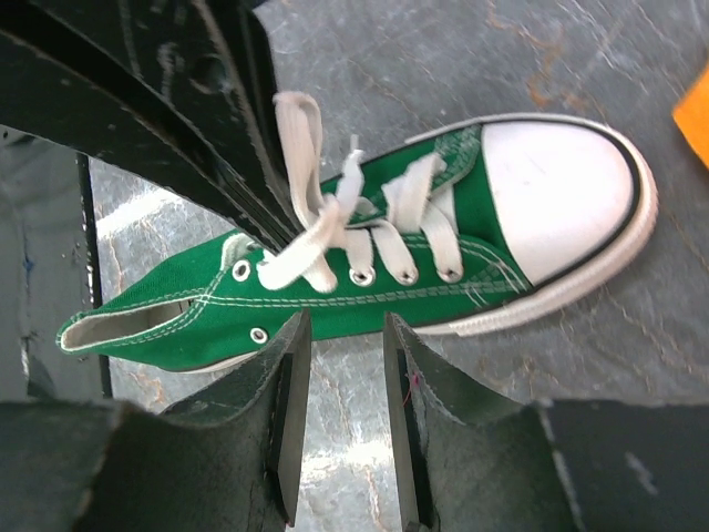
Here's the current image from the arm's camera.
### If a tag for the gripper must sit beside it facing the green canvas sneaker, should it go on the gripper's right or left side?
right

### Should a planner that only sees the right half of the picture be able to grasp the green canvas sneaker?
yes

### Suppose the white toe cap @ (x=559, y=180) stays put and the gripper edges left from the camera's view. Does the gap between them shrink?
no

